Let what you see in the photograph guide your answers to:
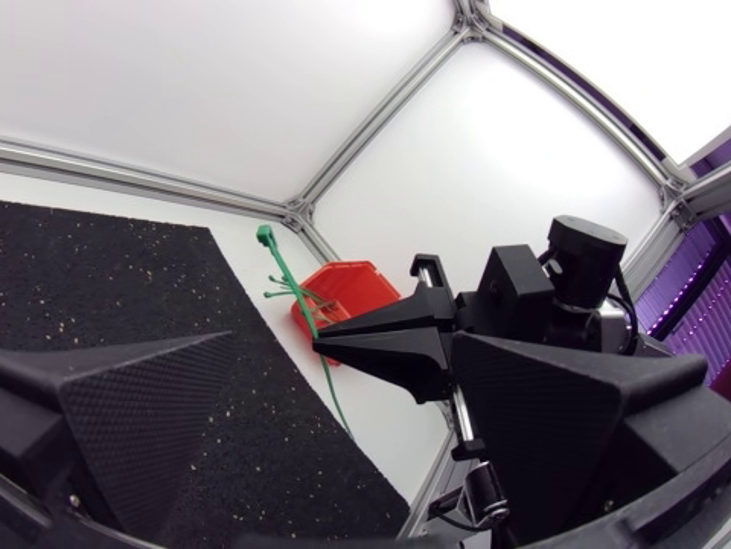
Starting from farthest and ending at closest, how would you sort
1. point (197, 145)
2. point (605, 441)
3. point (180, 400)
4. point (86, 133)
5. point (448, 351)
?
point (197, 145) > point (86, 133) > point (448, 351) > point (180, 400) > point (605, 441)

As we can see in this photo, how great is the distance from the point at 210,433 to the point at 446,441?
0.522 meters

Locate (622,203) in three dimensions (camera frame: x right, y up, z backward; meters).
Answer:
(0.605, 0.150, -0.634)

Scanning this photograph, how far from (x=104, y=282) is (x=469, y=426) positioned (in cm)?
40.4

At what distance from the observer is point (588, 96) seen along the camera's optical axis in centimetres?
62.6

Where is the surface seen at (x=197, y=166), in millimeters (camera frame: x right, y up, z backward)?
(-338, 214, -613)

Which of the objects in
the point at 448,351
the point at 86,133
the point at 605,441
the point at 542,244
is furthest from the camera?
the point at 542,244

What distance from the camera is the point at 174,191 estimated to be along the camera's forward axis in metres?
0.566

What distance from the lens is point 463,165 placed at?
0.787 meters

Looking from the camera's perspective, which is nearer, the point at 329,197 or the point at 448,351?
the point at 448,351

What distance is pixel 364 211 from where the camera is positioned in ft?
2.929

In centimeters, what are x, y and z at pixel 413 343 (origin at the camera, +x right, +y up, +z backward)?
(2.9, -4.1, -20.2)

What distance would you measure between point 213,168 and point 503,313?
650 millimetres

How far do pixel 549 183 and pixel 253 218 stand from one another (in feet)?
2.340

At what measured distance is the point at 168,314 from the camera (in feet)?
1.252

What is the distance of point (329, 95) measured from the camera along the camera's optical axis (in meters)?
0.705

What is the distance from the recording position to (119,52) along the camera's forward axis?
32.2cm

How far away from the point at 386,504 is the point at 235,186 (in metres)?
0.702

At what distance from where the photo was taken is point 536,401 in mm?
64

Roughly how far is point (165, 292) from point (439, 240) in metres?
0.616

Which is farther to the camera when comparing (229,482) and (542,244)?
(542,244)

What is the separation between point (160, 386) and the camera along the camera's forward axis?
0.207 feet

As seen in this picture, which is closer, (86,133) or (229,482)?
(229,482)
